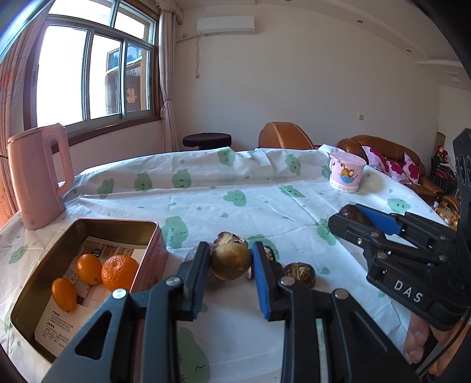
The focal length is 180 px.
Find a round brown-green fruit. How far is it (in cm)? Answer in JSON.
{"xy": [231, 259], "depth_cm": 10.9}
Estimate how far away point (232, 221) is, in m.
0.28
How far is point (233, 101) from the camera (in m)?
2.19
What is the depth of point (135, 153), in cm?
165.4
